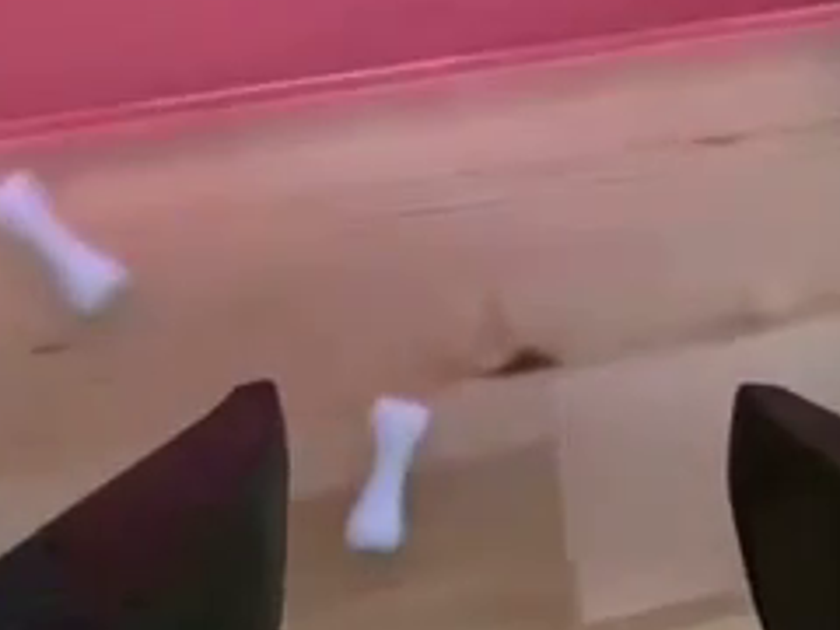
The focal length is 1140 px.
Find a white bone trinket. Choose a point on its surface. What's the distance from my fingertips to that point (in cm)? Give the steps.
Where the fingertips would meet: pixel (530, 430), depth ≈ 10.9 cm
White bone trinket: pixel (383, 470), depth ≈ 19.2 cm
Ahead = object depth - fingertip depth = 19.2 - 10.9 = 8.3 cm
Right of the fingertips ≈ -1.7 cm
Down from the fingertips ≈ 2.1 cm
Total distance = √(ahead² + right² + down²) = √(8.3² + (-1.7)² + 2.1²) = 8.7 cm
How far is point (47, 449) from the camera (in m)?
0.185
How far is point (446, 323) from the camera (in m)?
0.194
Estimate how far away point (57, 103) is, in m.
0.185
